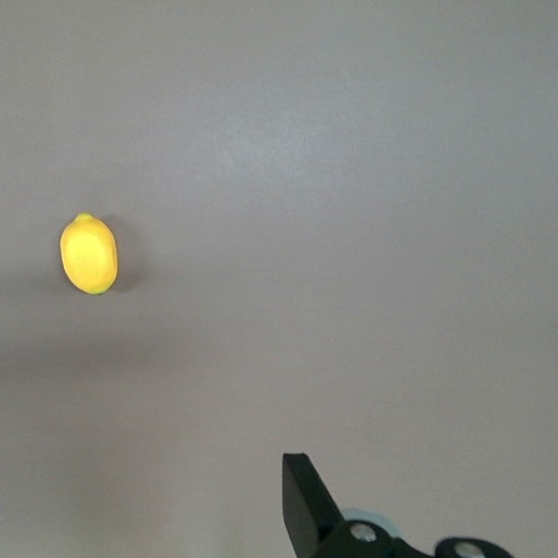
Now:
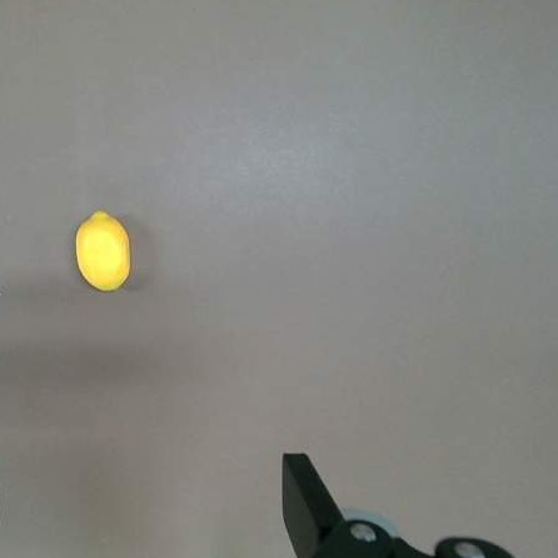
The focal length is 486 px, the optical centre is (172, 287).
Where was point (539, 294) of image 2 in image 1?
[540, 276]
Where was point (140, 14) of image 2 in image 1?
[114, 6]
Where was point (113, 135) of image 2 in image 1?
[93, 134]
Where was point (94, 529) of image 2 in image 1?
[96, 533]
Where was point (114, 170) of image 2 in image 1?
[96, 170]
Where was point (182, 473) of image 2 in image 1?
[181, 473]
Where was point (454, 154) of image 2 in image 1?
[447, 136]
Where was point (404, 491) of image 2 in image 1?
[408, 481]
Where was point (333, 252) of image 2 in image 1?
[325, 242]
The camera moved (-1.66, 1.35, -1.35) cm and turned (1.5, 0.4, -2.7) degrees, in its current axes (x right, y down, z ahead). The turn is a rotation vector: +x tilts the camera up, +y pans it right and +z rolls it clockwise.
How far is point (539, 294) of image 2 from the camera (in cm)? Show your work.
Match in image 1: (540, 276)
Lens distortion: too large to triangulate
Depth ≈ 58.2 cm
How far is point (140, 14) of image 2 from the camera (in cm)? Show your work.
Match in image 1: (114, 6)
Lens distortion: small
Without the rotation = (114, 6) rotated by (-1.5, -0.4, 2.7) degrees = (124, 20)
Parallax in x = 124 - 140 = -16 px
Pixels from centre = 124 - 172 = -48 px
Depth = (focal length * move right - pixels from centre * move ahead) / parallax = (486 * (-1.66) - (-48) * (-1.35)) / (-16) = (-806.76 - 64.8) / (-16) = -871.56 / (-16) = 54.5 cm
